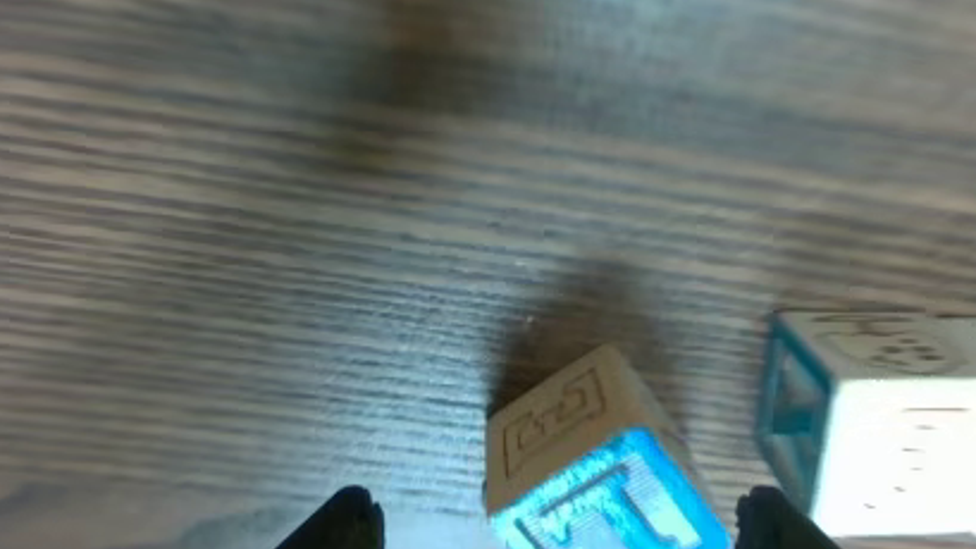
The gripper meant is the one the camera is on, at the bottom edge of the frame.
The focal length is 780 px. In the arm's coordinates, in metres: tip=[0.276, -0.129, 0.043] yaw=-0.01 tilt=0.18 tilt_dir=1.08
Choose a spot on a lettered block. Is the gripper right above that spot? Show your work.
Lettered block: pixel (604, 519)
Spot straight below the gripper: (519, 352)
Error right in the picture ≈ 0.012 m
Error up in the picture ≈ -0.016 m
Picture right, in the arm's axes = (cos(yaw), sin(yaw)) = (cos(-0.01), sin(-0.01)) = (1.000, -0.010)
Picture up, in the arm's axes = (-sin(yaw), cos(yaw)) = (0.010, 1.000)
Move = error right * picture right + error up * picture up = 0.012 * (1.000, -0.010) + (-0.016) * (0.010, 1.000) = (0.012, -0.016) m
Target = tip + move = (0.276, -0.129) + (0.012, -0.016) = (0.288, -0.145) m
Length of the move = sqrt(0.012^2 + (-0.016)^2) = 0.02000 m
Lined up (within 0.02 m)? 0.02000 >= 0.02, so no
